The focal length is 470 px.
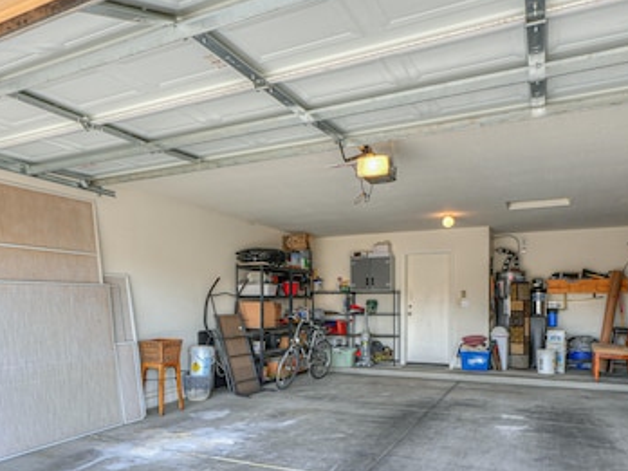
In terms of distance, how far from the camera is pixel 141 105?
3.06 metres

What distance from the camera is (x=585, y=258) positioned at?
8.30 m

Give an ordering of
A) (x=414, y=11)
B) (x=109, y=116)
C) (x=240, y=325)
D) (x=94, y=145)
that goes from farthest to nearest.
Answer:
1. (x=240, y=325)
2. (x=94, y=145)
3. (x=109, y=116)
4. (x=414, y=11)

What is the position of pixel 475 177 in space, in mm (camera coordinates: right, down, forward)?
(1677, -560, 5002)

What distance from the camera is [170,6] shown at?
81.0 inches

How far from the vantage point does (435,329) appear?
8557mm

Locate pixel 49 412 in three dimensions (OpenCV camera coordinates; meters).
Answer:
(-2.35, 1.58, 3.94)

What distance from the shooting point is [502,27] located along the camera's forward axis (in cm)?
222

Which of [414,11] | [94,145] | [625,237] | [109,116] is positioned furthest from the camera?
[625,237]

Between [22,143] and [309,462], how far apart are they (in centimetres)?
332

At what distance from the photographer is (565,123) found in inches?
138

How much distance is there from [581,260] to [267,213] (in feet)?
18.5

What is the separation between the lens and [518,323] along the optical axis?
8130 mm

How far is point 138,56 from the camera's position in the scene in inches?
97.3

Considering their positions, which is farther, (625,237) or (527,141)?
(625,237)

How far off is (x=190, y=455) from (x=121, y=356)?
168 cm

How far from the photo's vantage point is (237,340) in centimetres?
649

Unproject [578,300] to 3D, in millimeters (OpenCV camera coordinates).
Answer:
(4711, 1213, 8318)

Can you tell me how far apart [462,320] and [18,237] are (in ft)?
22.6

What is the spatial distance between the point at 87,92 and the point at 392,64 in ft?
5.83

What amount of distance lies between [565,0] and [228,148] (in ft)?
8.60

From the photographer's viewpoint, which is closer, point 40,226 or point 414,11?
point 414,11

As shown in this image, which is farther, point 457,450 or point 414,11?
point 457,450
